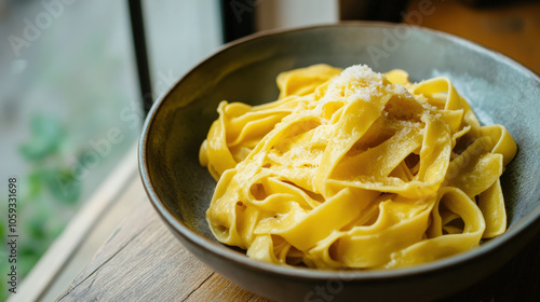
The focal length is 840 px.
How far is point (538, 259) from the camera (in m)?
0.377
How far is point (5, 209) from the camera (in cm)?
48.7
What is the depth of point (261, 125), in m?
0.426
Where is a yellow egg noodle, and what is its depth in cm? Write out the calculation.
Position in the image: (355, 170)
Edges: (202, 164), (502, 170)
Size in the image = sqrt((502 - 202)^2 + (170 - 164)^2) = 300 px
Actual size ≈ 13.5 cm
Distance = focal length * actual size / size in the image = 840 * 13.5 / 300 = 37.8 cm
